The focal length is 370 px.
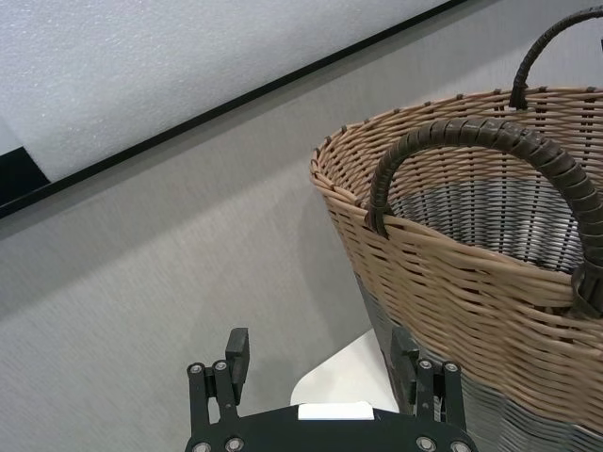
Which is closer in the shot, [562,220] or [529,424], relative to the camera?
[529,424]

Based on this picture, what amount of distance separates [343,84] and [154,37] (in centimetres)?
27.6

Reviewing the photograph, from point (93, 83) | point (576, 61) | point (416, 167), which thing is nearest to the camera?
point (93, 83)

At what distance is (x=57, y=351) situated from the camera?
0.514 metres

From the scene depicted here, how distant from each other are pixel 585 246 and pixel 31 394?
0.656 m

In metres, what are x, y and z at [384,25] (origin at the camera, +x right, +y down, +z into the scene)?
(0.128, -0.298, 0.536)

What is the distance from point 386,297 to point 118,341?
42.7 centimetres

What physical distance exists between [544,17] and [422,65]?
11.92 inches

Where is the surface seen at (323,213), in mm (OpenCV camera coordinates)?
(45, -28, 632)

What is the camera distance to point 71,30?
38.4cm

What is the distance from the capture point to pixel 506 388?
261mm

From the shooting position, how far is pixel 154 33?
41.6 centimetres

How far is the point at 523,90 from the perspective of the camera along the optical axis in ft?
1.371

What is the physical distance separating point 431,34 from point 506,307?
21.25 inches

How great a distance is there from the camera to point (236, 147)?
0.527 meters

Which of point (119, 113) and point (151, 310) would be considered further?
point (151, 310)

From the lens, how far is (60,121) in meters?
0.408

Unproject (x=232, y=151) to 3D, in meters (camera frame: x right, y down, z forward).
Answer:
(-0.092, -0.112, 0.526)

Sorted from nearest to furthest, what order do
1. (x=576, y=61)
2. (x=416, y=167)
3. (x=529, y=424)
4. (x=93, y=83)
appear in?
(x=529, y=424) < (x=93, y=83) < (x=416, y=167) < (x=576, y=61)

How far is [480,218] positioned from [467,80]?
0.298 m

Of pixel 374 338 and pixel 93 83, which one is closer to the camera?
pixel 93 83

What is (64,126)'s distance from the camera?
1.348 feet

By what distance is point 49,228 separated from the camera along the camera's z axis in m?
0.458
